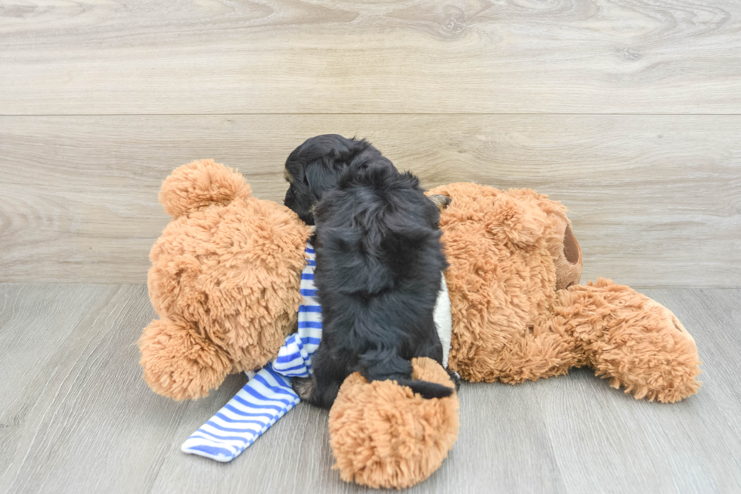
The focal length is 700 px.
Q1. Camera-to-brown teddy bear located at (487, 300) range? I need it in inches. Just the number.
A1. 27.6

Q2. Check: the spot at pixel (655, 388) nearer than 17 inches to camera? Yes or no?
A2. no

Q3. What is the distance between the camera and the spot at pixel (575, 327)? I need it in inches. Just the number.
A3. 28.7

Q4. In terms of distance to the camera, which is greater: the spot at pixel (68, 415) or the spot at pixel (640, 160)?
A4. spot at pixel (640, 160)

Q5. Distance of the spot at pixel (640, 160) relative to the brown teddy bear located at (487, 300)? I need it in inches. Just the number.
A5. 12.6

